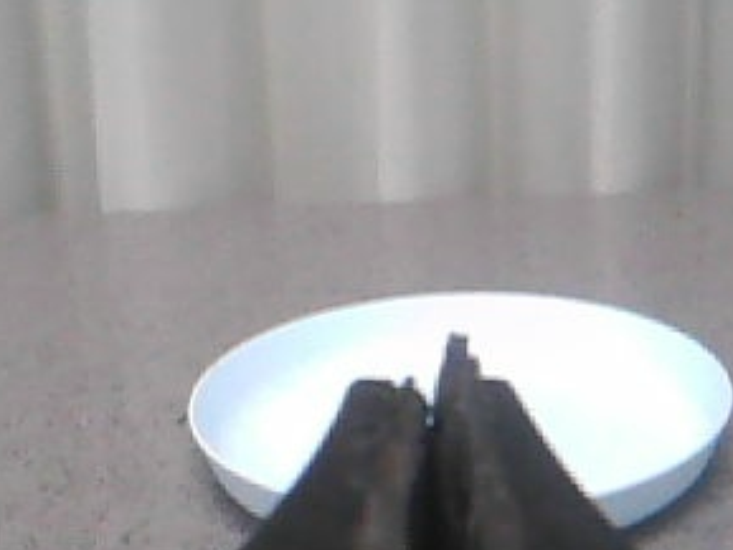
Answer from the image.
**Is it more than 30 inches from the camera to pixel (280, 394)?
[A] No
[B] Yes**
A

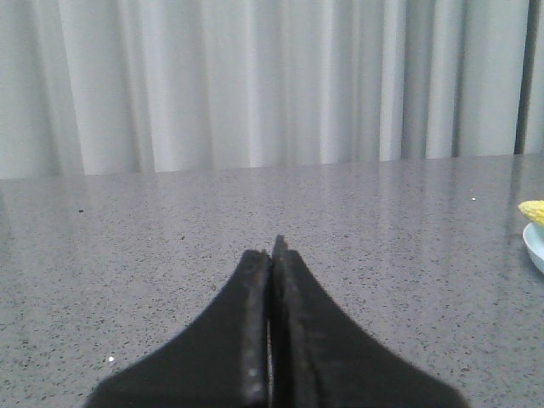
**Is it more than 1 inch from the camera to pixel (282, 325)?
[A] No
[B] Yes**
B

